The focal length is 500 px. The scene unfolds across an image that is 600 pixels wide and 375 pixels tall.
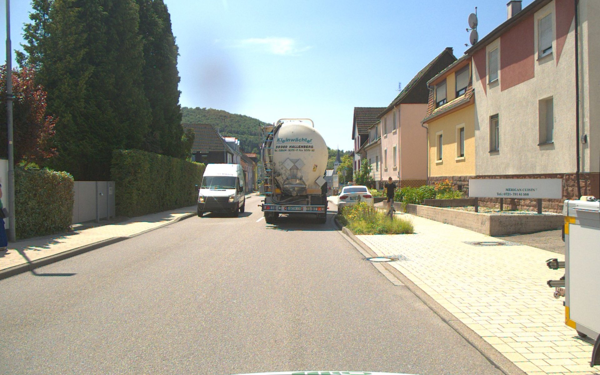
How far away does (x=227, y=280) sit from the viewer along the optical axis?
811 centimetres

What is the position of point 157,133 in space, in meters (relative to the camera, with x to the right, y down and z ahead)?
(-8.11, -2.65, 27.67)

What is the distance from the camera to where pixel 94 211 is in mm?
18812

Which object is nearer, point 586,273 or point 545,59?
point 586,273

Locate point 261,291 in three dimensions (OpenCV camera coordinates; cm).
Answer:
(-62, 145, 718)

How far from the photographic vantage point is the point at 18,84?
1261 centimetres

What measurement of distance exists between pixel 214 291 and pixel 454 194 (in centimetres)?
1818

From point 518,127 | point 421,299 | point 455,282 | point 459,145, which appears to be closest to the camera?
point 421,299

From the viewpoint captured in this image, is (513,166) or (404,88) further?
(404,88)

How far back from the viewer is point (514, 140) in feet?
63.0

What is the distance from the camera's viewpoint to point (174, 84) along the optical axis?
3078 cm

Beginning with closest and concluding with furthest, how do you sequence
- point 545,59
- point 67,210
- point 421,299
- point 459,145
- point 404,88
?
1. point 421,299
2. point 67,210
3. point 545,59
4. point 459,145
5. point 404,88

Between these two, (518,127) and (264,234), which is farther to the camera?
(518,127)

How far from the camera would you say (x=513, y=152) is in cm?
1925

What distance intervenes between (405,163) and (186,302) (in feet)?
112

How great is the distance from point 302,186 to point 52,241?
818cm

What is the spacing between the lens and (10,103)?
1193cm

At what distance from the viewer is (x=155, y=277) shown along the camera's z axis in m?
8.47

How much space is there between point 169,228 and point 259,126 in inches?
186

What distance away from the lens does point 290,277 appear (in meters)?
8.41

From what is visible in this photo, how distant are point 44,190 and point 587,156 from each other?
15194 mm

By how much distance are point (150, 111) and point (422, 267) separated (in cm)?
2033

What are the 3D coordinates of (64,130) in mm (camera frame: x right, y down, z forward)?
(-9943, -2110, 20868)
